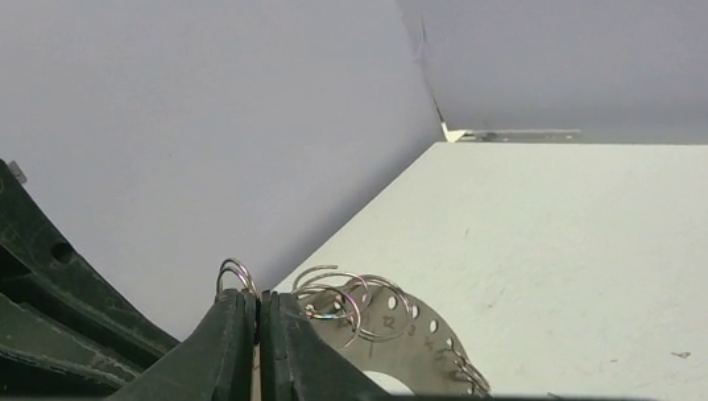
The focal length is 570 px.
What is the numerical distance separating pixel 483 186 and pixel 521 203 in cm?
7.4

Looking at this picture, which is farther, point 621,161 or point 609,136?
point 609,136

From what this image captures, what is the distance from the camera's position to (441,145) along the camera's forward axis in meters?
0.92

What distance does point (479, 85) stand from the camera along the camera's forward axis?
34.22 inches

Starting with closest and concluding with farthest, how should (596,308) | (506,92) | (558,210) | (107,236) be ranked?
(596,308) → (107,236) → (558,210) → (506,92)

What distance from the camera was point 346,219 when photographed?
84.7 cm

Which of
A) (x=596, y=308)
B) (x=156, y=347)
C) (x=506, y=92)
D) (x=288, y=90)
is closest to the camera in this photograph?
(x=156, y=347)

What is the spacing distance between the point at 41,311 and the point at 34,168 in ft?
1.54

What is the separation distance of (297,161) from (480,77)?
0.29m

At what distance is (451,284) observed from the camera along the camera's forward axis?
61.4 cm

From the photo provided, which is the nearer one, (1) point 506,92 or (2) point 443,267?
(2) point 443,267

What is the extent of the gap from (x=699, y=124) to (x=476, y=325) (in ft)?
1.20

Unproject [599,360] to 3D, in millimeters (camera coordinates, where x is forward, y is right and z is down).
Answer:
(465, 187, 124)

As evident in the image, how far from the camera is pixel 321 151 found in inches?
31.67

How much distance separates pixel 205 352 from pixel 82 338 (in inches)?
3.24

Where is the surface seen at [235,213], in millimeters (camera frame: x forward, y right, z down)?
(723, -153, 16)

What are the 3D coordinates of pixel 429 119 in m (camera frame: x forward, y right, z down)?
(0.940, 0.115, -0.127)

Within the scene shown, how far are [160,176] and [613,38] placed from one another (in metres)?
0.54

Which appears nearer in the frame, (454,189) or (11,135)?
(11,135)

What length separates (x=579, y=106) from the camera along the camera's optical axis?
789 mm

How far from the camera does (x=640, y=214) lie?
23.59 inches

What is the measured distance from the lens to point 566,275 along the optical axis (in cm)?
56.4

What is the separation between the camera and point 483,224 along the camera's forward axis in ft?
2.26
